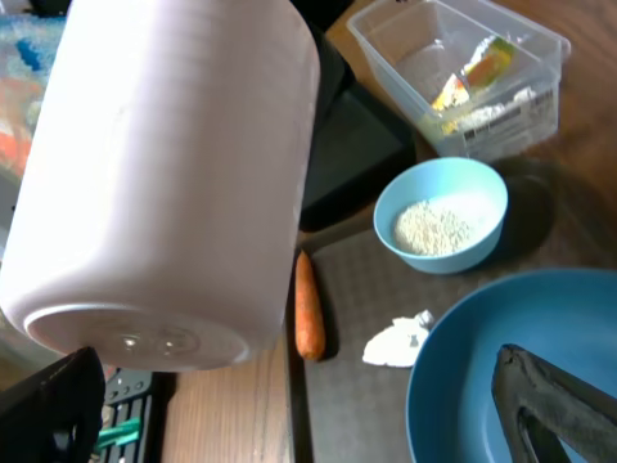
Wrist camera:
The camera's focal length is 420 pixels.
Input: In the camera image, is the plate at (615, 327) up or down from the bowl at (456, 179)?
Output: down
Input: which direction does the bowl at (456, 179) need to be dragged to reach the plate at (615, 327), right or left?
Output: right
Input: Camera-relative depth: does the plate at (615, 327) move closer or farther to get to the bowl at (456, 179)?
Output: farther
